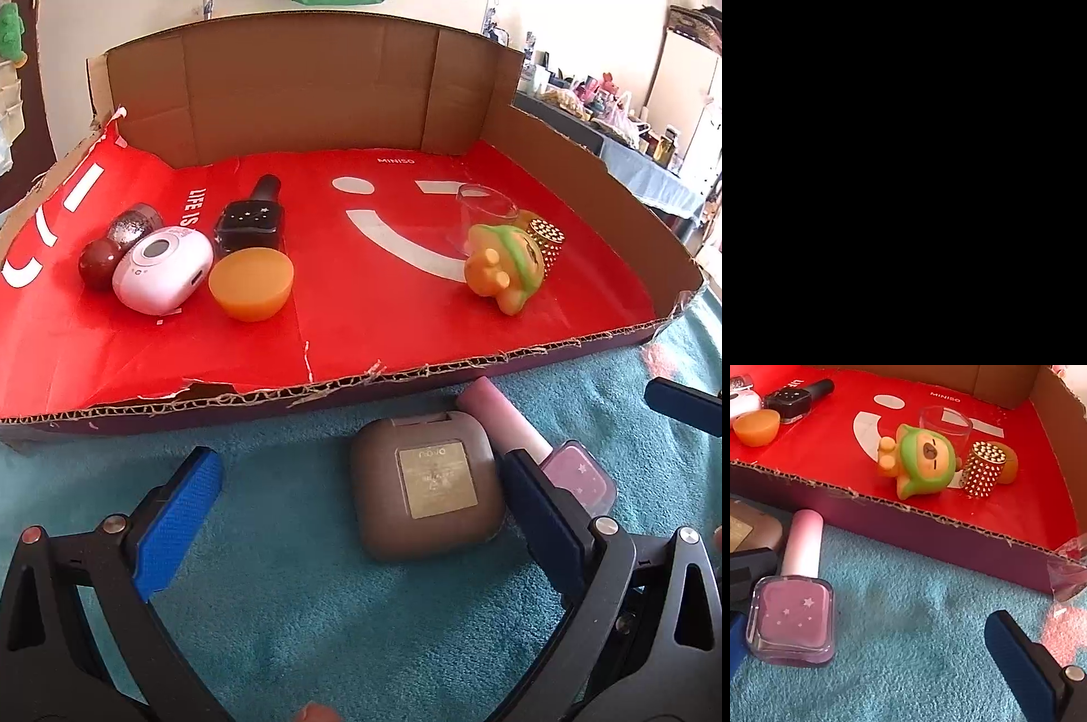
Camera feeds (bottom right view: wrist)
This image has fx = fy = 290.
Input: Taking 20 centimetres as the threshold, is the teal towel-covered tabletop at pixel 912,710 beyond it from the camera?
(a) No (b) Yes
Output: a
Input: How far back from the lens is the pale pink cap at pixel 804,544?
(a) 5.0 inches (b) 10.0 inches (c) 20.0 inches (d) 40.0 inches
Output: a
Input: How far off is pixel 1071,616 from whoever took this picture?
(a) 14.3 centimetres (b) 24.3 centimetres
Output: a
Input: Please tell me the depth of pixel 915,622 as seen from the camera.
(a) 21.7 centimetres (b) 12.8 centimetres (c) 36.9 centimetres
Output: b
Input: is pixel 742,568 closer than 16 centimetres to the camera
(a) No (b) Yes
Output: b
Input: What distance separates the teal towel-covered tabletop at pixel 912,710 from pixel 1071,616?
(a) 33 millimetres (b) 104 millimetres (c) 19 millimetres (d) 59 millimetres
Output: b
